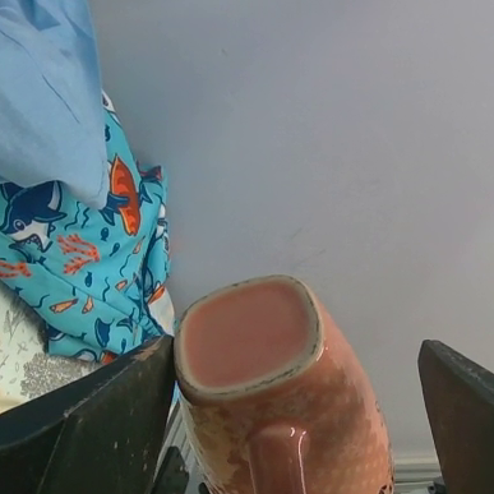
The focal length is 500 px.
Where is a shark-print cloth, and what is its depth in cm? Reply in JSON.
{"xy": [88, 267], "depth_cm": 45.3}
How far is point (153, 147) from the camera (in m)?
0.659
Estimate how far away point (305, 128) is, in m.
0.634
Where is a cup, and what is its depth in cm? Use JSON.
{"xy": [287, 430], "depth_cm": 13.2}
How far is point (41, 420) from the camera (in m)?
0.084
